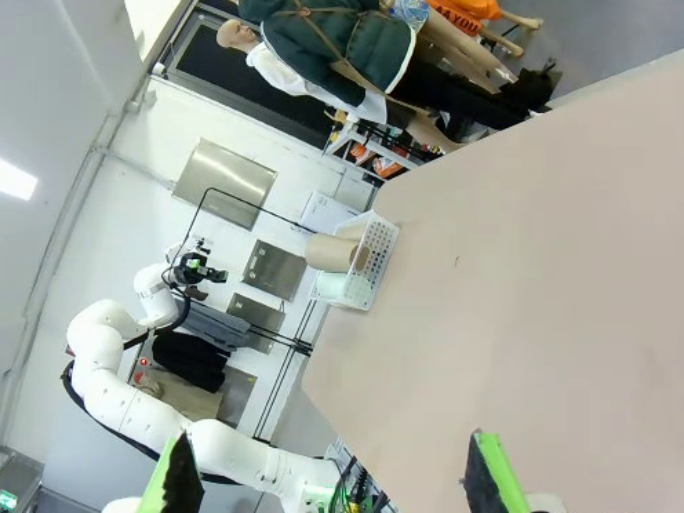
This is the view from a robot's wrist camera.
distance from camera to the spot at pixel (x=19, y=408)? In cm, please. 387.6 cm
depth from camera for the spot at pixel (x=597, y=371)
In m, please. 0.407 m
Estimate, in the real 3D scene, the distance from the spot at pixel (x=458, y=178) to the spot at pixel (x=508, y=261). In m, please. 0.295 m
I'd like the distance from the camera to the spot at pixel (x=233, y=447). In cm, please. 102.5 cm
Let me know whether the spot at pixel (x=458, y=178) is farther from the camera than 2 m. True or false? false
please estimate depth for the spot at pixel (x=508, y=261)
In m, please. 0.632 m
